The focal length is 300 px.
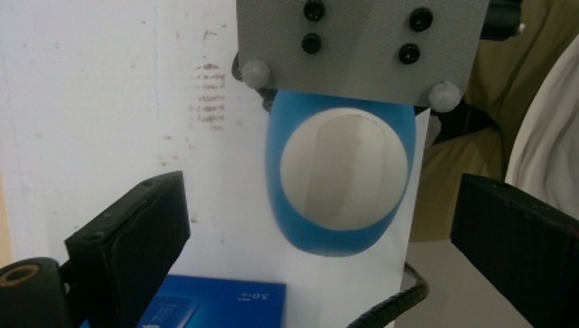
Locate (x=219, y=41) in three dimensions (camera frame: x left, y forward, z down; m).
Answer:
(0.075, 0.314, -0.131)

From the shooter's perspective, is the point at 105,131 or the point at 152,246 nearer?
the point at 152,246

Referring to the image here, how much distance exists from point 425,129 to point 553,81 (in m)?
0.18

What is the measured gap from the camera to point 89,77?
331mm

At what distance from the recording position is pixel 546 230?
0.07 meters

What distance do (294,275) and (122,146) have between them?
0.26 meters

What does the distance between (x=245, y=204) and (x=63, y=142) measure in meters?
0.23

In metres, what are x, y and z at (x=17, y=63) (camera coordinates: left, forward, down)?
(0.309, 0.334, -0.114)

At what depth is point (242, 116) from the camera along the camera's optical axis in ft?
1.08

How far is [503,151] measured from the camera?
1.364 ft

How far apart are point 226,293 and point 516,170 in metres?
0.40

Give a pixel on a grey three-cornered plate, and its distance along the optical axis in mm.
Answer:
(362, 44), 56 mm

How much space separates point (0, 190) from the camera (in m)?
0.37

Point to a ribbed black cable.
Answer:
(399, 304)

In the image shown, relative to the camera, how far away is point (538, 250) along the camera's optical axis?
7.7 cm

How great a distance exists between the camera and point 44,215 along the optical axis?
37.2 cm

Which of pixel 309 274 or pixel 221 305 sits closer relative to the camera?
pixel 221 305

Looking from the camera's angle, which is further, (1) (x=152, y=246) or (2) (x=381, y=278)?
(2) (x=381, y=278)

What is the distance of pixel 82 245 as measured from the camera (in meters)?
0.07
